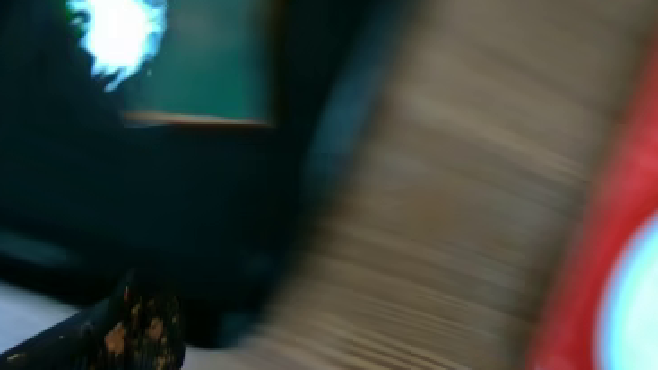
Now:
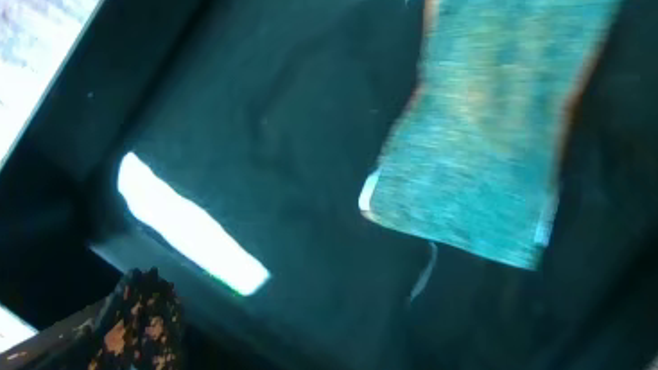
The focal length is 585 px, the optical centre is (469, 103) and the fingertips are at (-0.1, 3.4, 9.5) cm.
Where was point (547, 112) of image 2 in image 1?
[258, 24]
